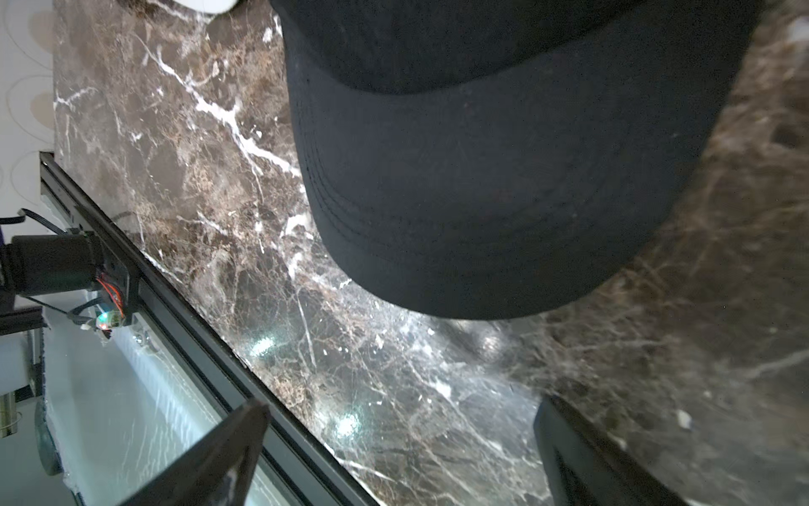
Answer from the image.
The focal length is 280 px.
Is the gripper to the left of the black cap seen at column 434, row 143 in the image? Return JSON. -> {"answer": true}
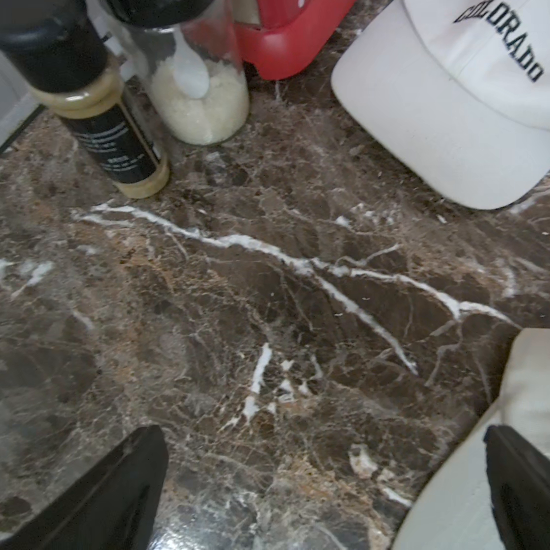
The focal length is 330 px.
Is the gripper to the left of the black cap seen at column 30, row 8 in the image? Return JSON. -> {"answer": false}
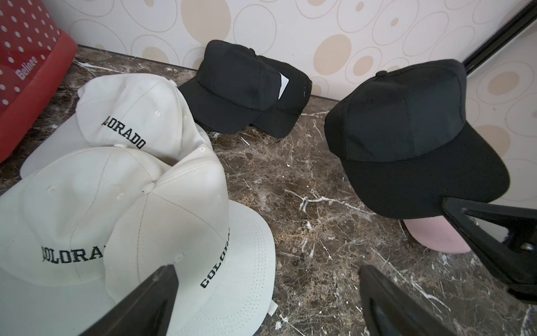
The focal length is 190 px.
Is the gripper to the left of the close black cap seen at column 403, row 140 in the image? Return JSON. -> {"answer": true}
